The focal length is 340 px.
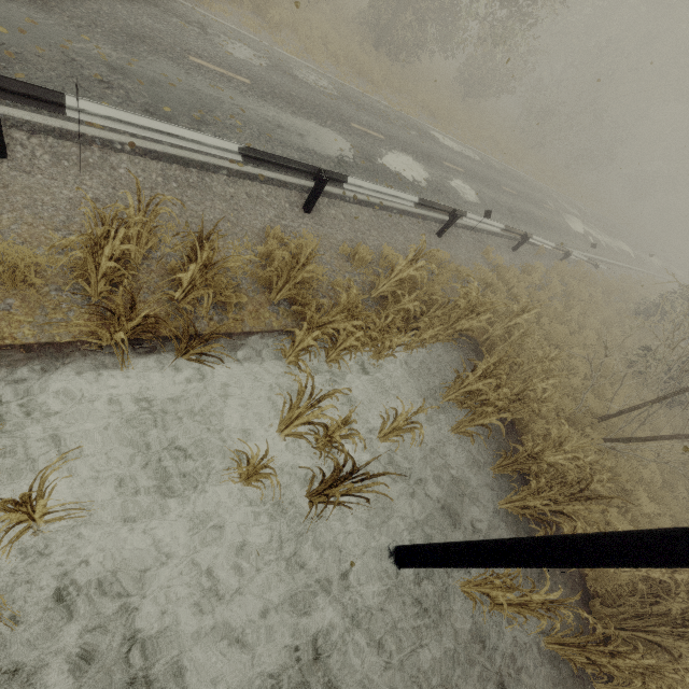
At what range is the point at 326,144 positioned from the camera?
31.9 feet

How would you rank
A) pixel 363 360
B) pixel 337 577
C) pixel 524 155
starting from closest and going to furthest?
pixel 337 577, pixel 363 360, pixel 524 155

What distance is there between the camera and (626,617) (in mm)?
5895

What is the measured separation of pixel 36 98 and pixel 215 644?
23.1 feet

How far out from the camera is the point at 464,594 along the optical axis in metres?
5.27

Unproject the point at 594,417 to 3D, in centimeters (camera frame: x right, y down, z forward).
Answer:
(721, 209, 992)

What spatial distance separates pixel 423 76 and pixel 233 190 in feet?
70.9

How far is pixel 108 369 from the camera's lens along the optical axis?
14.5 feet

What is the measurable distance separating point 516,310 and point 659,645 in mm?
6357

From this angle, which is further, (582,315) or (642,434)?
(582,315)

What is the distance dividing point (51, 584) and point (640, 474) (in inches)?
484

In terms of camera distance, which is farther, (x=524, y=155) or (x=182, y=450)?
(x=524, y=155)

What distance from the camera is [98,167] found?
552 cm

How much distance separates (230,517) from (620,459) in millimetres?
10109

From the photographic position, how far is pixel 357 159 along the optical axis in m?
10.3

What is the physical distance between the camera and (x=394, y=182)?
429 inches

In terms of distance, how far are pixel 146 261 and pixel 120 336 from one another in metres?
2.09

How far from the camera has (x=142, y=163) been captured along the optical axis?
6035 mm

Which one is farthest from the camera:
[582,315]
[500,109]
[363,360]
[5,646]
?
[500,109]

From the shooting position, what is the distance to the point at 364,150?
1088 cm

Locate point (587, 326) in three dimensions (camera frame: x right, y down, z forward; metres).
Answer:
(9.58, -0.70, 13.59)

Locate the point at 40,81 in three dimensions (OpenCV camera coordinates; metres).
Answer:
(-4.91, -4.25, 5.57)
